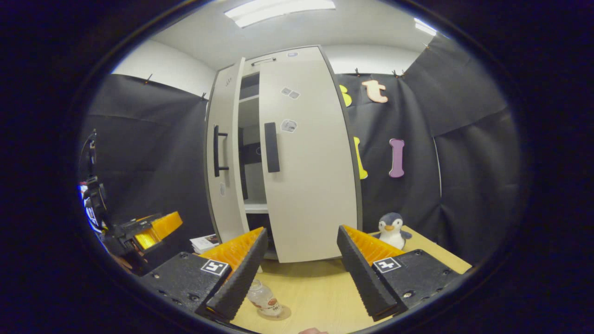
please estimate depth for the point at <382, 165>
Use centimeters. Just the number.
83.9
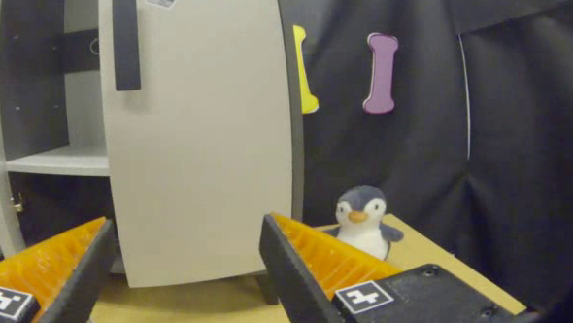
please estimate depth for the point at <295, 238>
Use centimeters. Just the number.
13.9
